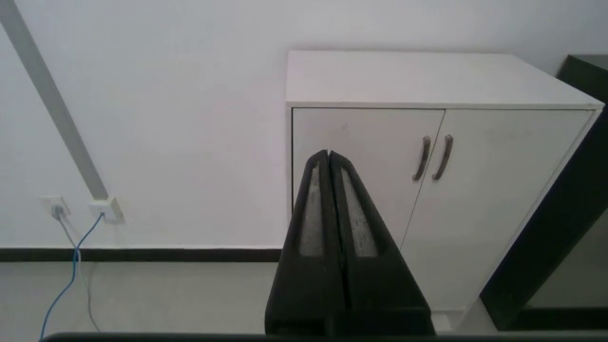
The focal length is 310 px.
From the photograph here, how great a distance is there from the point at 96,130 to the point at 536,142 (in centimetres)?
90.1

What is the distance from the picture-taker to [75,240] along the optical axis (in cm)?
98.2

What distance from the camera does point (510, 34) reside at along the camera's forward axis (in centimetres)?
63.4

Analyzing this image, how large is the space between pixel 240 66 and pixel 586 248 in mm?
814

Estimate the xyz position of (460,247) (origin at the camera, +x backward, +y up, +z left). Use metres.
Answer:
(-0.651, -0.151, -0.326)

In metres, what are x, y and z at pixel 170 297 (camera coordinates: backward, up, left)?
(-0.960, -0.379, 0.413)

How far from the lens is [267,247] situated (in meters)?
1.02

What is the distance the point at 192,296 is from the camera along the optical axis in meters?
0.96

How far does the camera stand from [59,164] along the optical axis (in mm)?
802

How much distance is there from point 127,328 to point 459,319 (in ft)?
3.03

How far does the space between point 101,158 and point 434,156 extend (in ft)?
2.56

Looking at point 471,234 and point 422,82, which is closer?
point 422,82

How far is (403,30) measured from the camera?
0.62m

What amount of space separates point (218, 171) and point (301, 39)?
1.302 ft

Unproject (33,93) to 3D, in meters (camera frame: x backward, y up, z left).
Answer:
(-0.680, 0.179, 0.594)

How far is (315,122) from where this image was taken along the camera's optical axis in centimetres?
44.8

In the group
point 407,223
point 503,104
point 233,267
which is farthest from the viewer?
point 233,267

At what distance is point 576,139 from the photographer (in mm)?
492

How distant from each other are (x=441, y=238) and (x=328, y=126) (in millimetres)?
362

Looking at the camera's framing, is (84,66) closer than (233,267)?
Yes

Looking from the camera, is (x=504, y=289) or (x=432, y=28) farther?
(x=504, y=289)

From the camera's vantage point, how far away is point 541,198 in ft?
1.85

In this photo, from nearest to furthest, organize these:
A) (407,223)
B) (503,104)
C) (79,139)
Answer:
(503,104) → (407,223) → (79,139)
